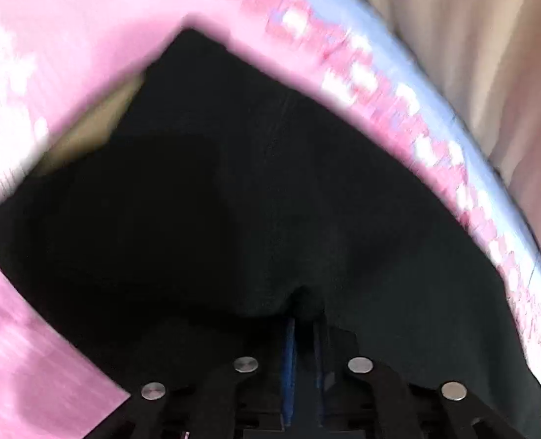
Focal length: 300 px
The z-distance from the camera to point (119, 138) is 13.8 centimeters.
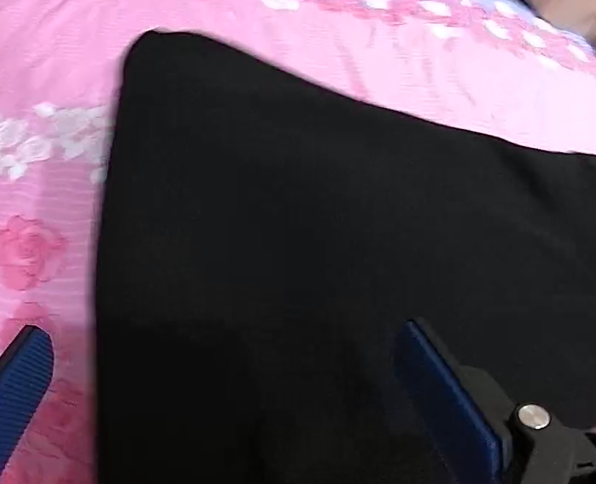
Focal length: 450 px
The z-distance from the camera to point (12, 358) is 8.5 centimeters.
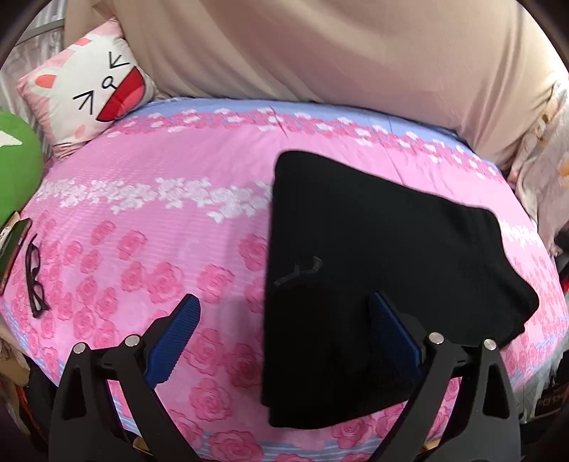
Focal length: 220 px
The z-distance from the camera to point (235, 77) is 45.2 centimeters.
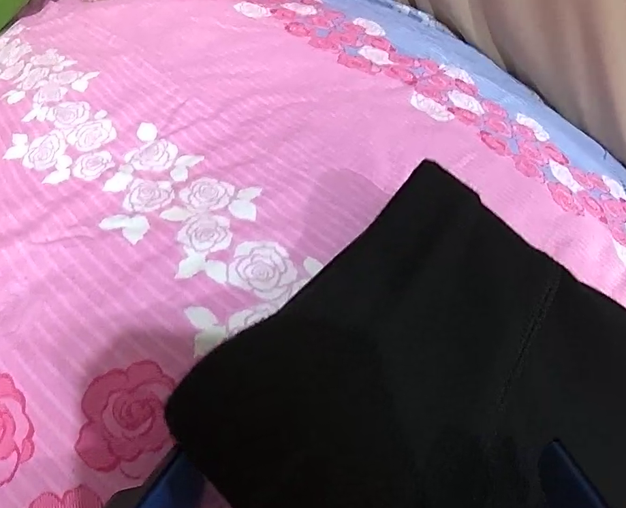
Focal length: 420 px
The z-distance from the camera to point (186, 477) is 10.7 centimeters.
